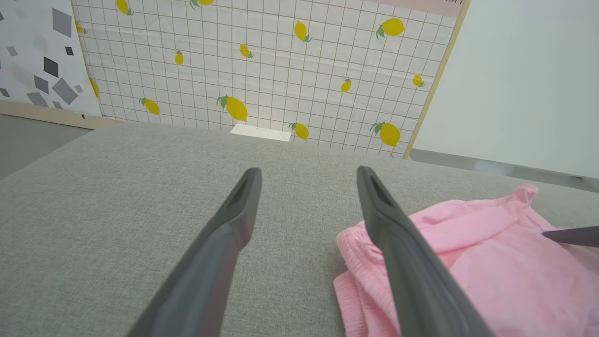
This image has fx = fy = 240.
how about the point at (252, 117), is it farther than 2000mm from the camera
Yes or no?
no
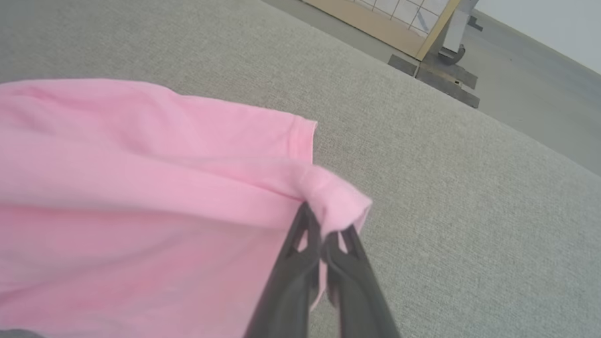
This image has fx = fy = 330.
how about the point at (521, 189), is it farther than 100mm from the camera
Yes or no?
yes
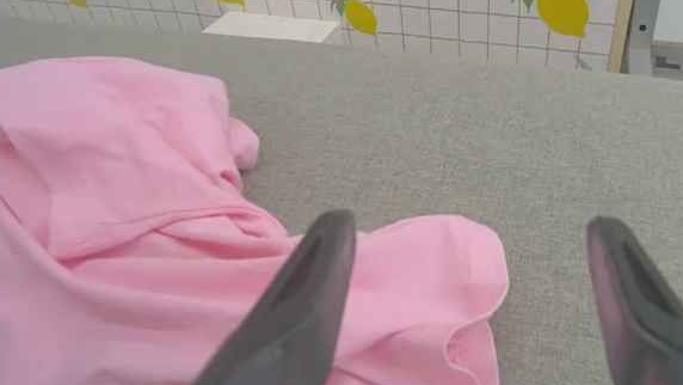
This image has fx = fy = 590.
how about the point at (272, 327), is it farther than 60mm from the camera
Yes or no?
yes
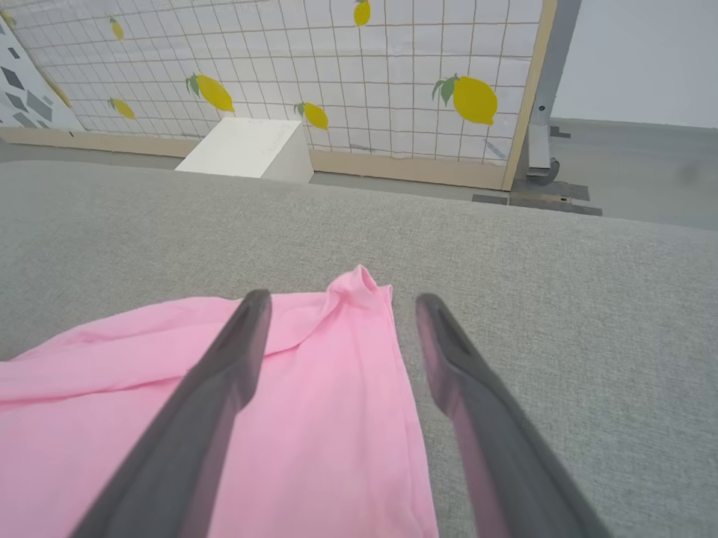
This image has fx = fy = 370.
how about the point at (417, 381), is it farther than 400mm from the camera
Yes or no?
no
